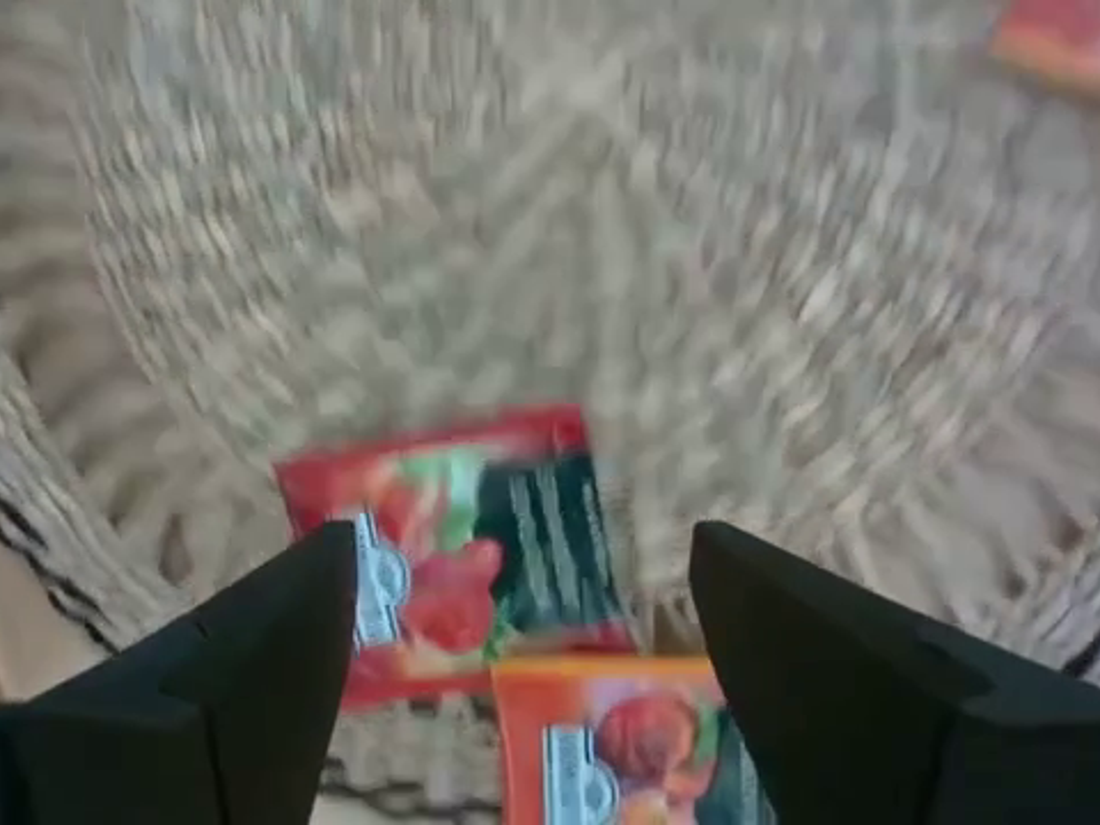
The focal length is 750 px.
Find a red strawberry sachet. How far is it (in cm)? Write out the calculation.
Location: (468, 500)
Endpoints: (427, 433), (483, 689)
Span in pixels = sqrt((483 - 427)^2 + (689 - 433)^2) = 262 px
Actual span ≈ 6.4 cm
Distance = focal length * actual span / span in pixels = 750 * 6.4 / 262 = 18.3 cm
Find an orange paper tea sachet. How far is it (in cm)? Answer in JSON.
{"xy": [622, 741], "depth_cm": 17.8}
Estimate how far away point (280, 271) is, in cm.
19.0
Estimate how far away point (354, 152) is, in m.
0.187
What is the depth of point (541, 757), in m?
0.180
